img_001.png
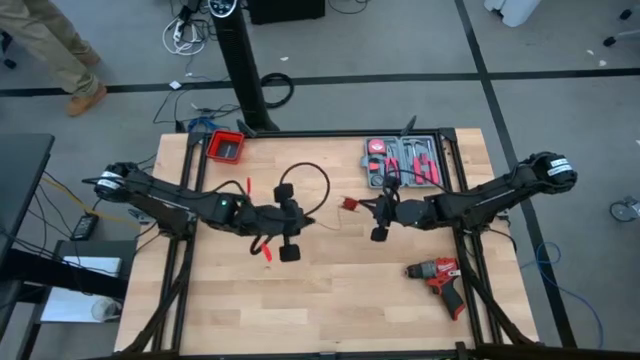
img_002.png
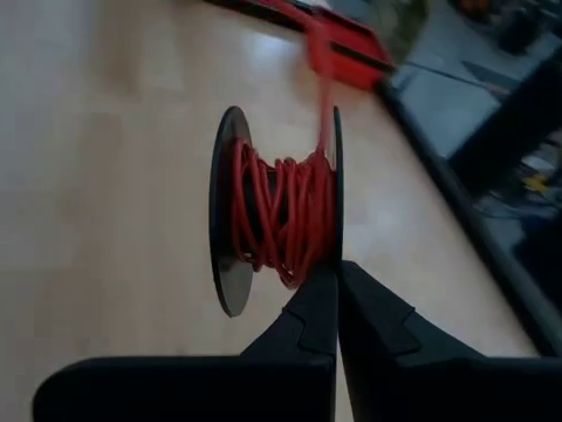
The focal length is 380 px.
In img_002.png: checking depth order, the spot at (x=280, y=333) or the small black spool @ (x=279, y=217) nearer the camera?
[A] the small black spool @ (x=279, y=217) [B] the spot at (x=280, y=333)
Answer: [B] the spot at (x=280, y=333)
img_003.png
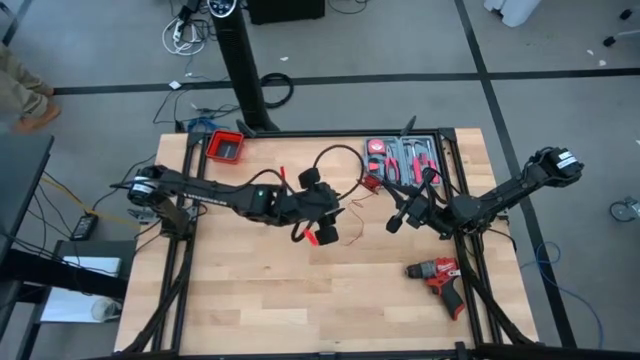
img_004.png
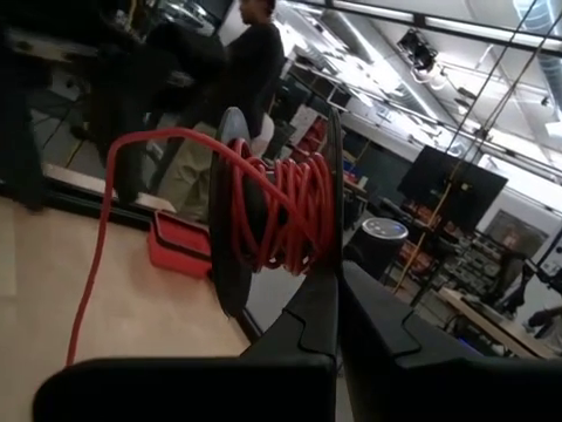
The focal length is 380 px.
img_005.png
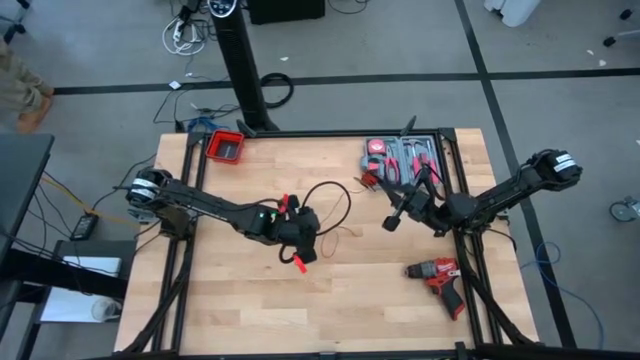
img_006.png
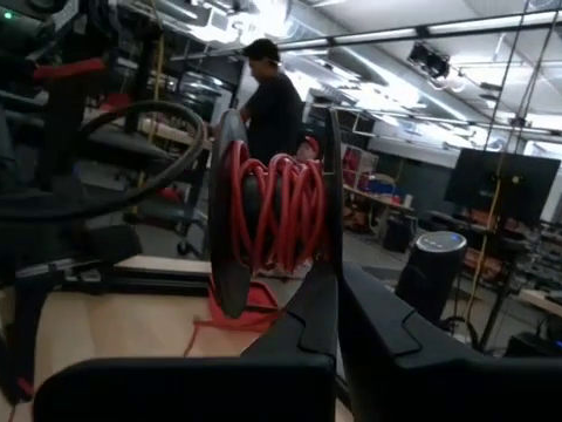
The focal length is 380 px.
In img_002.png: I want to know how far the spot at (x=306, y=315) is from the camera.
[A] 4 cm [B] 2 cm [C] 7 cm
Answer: [C] 7 cm
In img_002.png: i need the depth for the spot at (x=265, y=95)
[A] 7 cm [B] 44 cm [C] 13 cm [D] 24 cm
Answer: [B] 44 cm
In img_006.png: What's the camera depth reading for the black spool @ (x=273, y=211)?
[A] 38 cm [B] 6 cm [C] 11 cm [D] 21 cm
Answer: [C] 11 cm
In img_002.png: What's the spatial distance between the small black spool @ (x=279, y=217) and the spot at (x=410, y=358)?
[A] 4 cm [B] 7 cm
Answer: [B] 7 cm
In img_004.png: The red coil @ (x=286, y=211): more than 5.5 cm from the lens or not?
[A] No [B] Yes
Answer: [B] Yes
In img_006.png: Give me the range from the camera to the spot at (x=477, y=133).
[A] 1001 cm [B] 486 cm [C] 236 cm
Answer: [B] 486 cm
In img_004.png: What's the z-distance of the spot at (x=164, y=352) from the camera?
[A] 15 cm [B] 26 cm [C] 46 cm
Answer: [C] 46 cm
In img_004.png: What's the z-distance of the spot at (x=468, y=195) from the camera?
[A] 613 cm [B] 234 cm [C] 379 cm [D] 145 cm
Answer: [B] 234 cm
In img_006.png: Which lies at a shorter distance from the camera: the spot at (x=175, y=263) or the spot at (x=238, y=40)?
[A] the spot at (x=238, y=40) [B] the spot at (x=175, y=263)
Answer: [B] the spot at (x=175, y=263)
